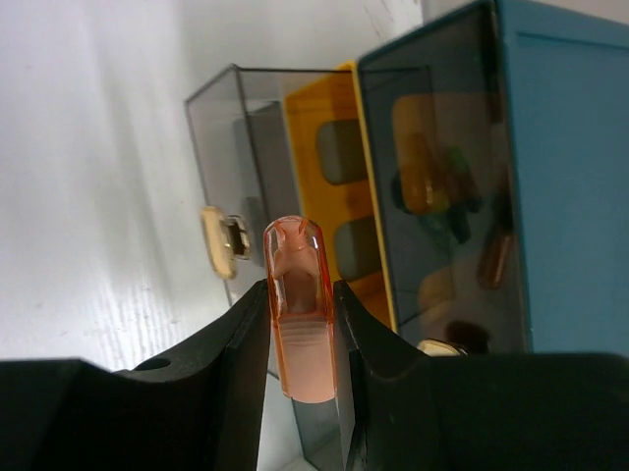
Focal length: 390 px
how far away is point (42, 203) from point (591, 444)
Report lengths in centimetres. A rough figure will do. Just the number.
30
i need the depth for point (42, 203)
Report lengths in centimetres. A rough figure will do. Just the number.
25
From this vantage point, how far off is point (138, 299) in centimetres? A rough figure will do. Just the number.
29
